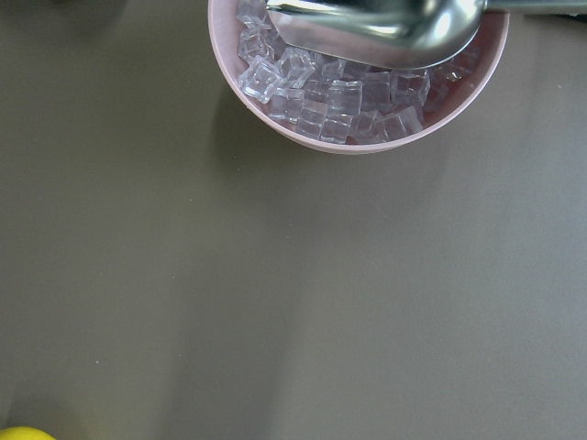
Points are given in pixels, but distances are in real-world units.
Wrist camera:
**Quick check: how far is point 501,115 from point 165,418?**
around 38.1 cm

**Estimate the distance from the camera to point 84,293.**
around 36.5 cm

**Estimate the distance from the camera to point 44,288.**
around 36.8 cm

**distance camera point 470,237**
around 35.3 cm

